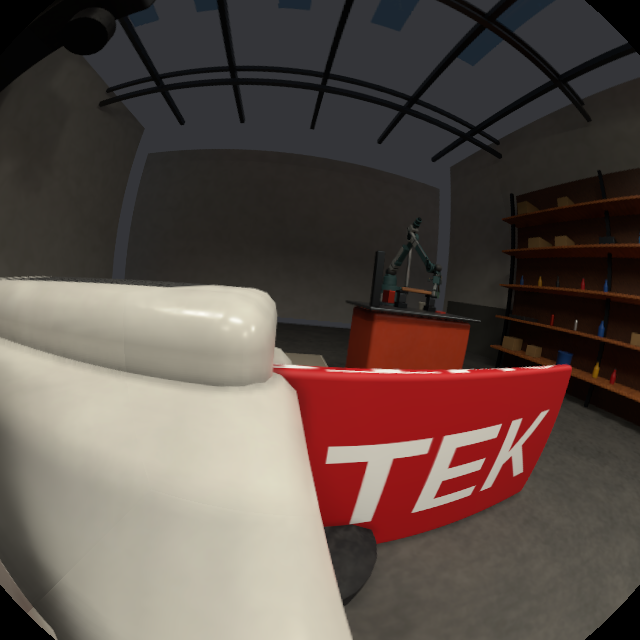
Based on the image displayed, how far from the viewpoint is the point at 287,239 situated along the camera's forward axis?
7.034 metres

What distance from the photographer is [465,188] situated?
5.286 metres

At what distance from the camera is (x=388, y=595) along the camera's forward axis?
46.7 cm

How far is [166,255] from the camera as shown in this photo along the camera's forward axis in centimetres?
649.5

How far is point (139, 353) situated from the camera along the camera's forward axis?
37.8 cm

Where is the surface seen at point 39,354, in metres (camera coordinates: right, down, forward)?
(-0.648, 0.080, 0.309)

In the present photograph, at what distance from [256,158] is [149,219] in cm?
389.8

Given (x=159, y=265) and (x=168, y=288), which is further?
(x=159, y=265)

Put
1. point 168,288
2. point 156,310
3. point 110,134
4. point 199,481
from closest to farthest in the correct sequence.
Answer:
1. point 199,481
2. point 156,310
3. point 168,288
4. point 110,134

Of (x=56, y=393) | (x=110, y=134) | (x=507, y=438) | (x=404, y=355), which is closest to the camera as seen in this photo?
(x=56, y=393)

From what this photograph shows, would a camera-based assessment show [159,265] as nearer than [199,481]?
No

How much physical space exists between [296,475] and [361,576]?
0.663m

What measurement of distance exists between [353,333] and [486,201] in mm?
5253

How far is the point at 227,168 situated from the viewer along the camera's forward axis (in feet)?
20.956

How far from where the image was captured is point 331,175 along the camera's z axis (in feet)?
22.714

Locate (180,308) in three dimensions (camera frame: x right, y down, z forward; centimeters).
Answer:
(-25.7, -2.1, 41.2)

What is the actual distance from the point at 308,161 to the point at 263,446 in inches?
324.76

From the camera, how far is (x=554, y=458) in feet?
3.596

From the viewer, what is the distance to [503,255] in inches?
165.45

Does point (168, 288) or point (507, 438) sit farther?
point (507, 438)

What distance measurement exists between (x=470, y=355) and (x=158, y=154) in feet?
35.302

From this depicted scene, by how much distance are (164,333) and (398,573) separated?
111.7 centimetres

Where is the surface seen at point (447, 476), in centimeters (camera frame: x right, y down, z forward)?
(46.3, 56.9, 70.3)
